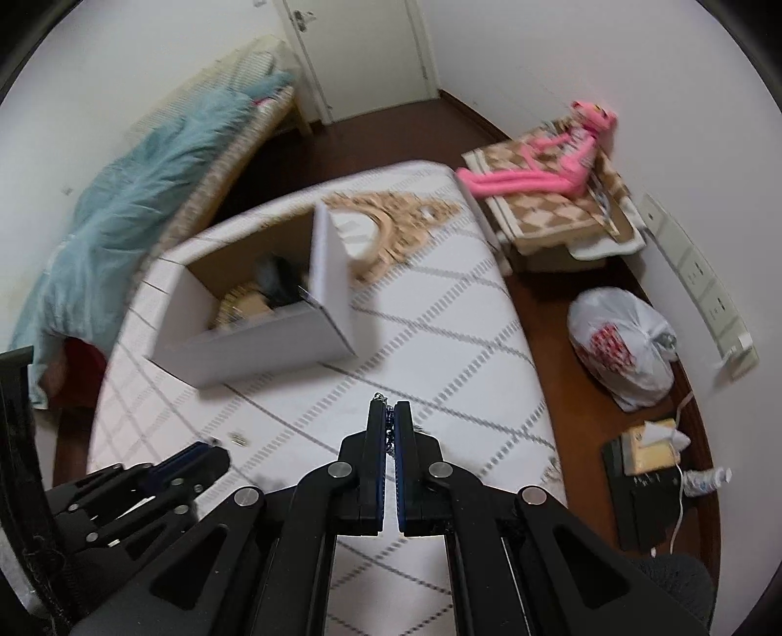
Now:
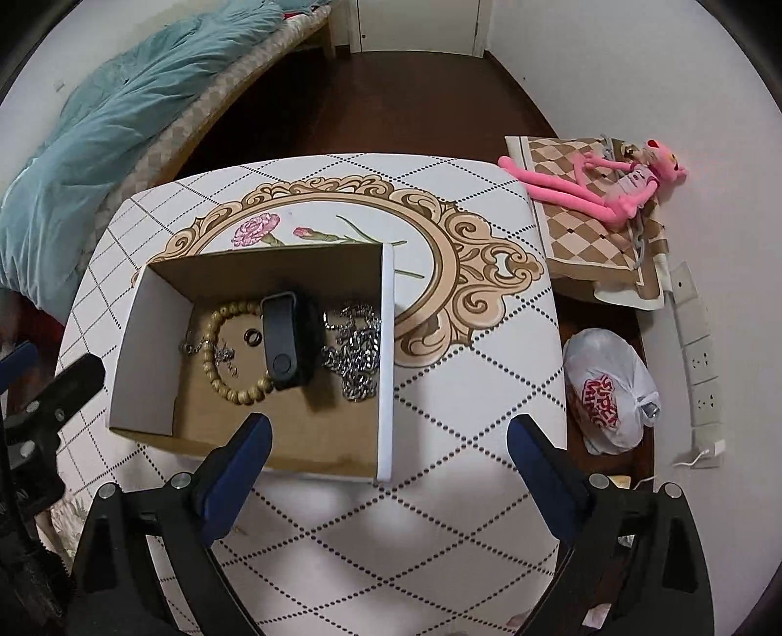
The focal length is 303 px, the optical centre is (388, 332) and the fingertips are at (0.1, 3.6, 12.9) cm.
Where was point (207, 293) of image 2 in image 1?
[223, 285]
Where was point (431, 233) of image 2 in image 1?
[373, 213]
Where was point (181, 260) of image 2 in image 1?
[202, 259]
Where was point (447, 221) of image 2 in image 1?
[385, 203]
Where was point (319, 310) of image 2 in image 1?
[298, 272]
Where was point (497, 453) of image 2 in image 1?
[445, 329]
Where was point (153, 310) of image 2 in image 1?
[185, 293]
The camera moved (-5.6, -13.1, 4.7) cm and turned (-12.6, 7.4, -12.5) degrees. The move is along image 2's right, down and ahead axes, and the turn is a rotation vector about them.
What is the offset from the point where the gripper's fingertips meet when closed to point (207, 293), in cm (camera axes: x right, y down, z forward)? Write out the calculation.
In image 1: (223, 285)
Lens distortion: too large to triangulate
Depth ~ 20.6 cm
Right of the camera ~ -14.2 cm
Down from the camera ~ -3.1 cm
Offset = (right, down, depth) - fingertips = (-14.2, -3.1, 20.6) - (0.1, 3.6, 12.9) = (-14.3, -6.7, 7.7) cm
Would the fingertips close on that exact spot? no
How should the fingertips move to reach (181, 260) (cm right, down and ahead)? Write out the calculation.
In image 1: (202, 259)
Lens distortion: too large to triangulate
Depth ~ 16.4 cm
Right of the camera ~ -13.9 cm
Down from the camera ~ -4.9 cm
Offset = (right, down, depth) - fingertips = (-13.9, -4.9, 16.4) - (0.1, 3.6, 12.9) = (-14.0, -8.5, 3.5) cm
Would the fingertips close on that exact spot? no
